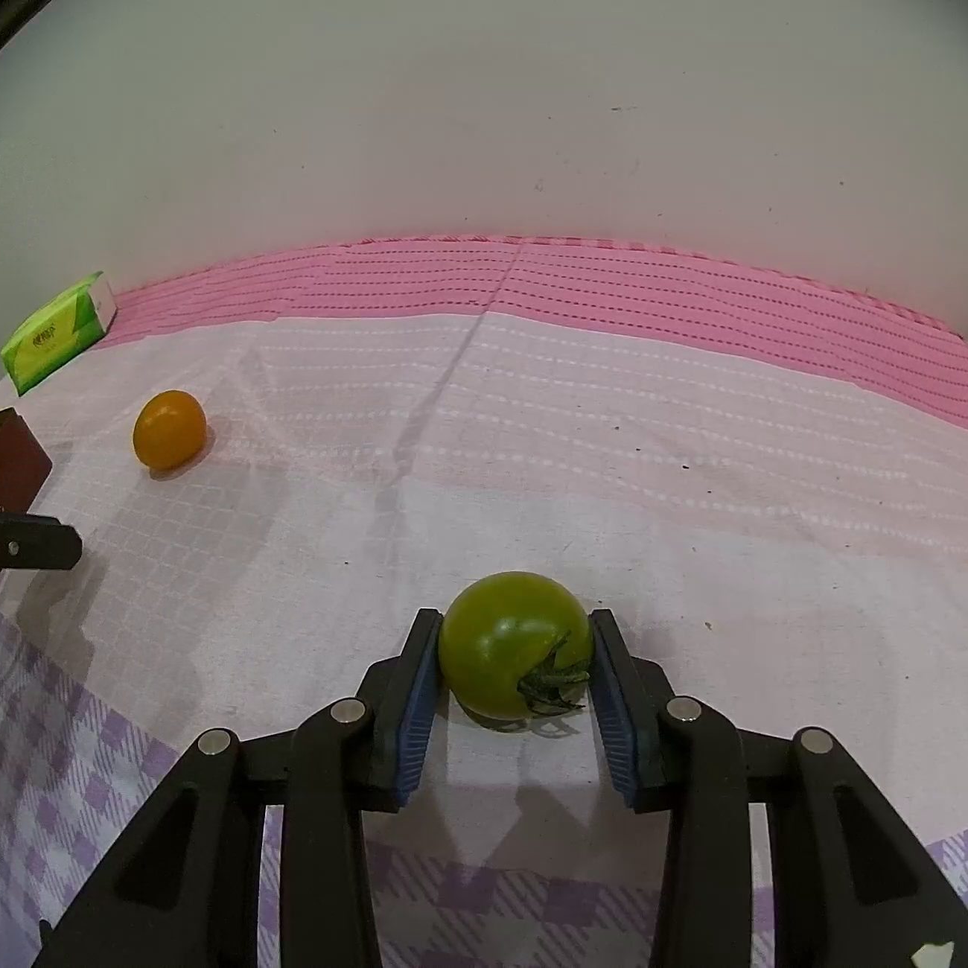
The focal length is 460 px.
the green tomato at (513,645) span across (cm): 4
camera depth of the green tomato at (513,645) (cm): 10
